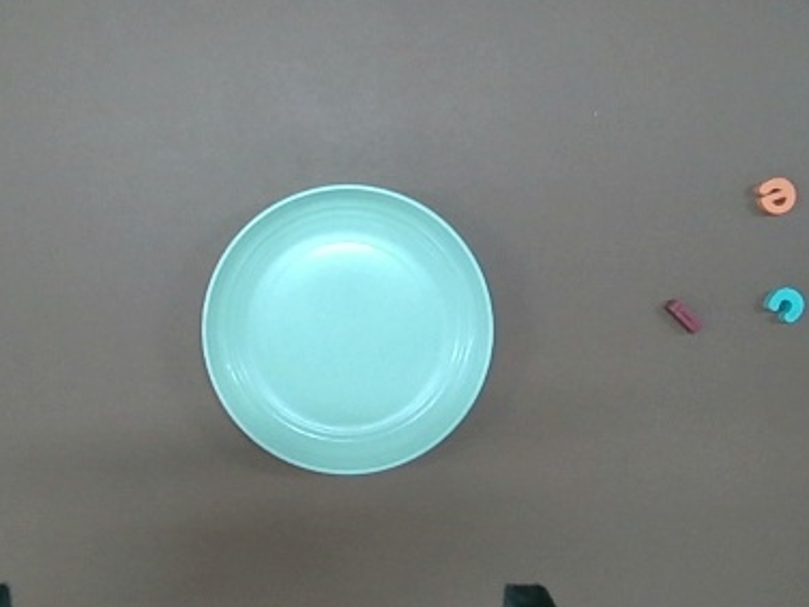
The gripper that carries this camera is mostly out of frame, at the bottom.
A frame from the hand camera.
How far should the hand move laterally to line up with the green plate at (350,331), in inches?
About 1.5 inches to the right.
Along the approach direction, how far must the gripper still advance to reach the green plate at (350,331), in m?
Still 0.422 metres.
